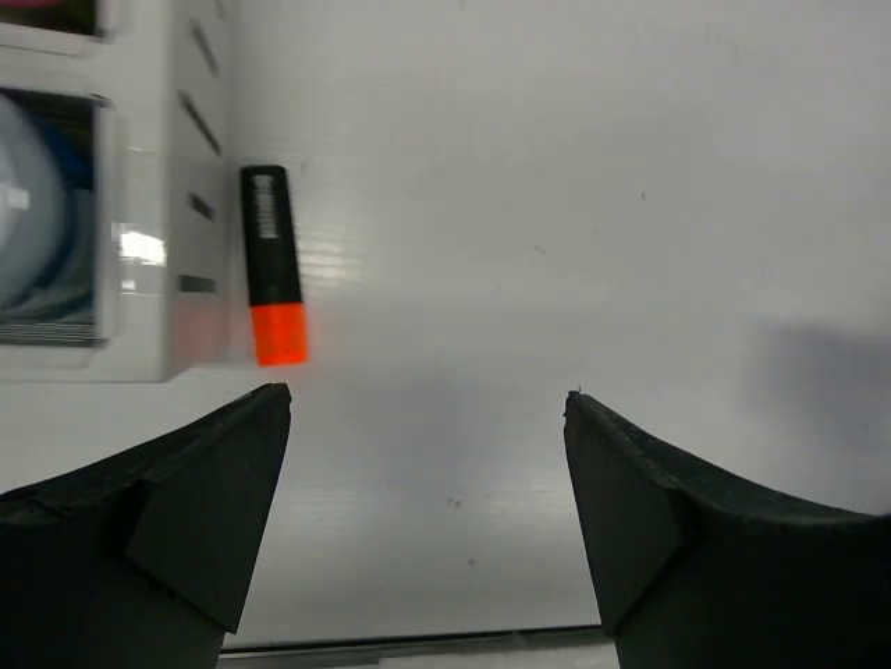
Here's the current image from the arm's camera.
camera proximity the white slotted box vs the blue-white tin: blue-white tin
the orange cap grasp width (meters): 0.026
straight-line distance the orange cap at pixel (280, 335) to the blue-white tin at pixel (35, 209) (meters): 0.160
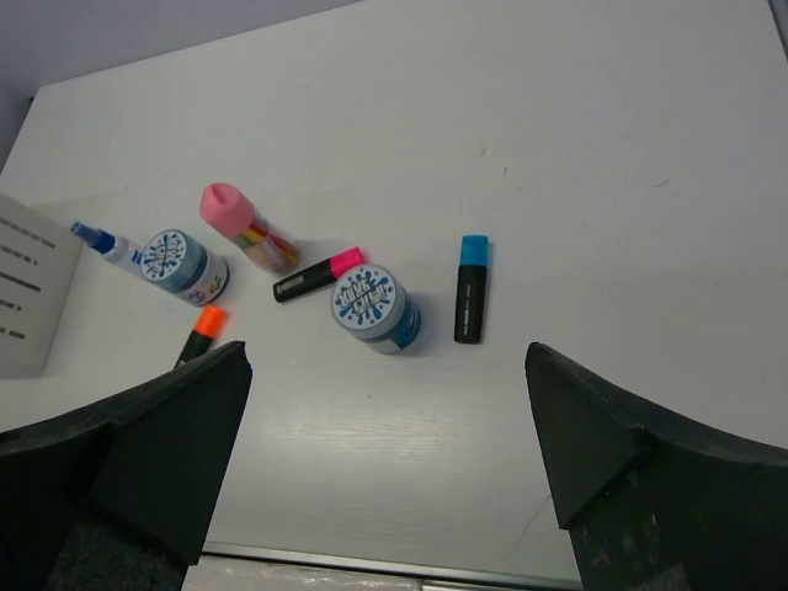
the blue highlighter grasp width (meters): 0.027
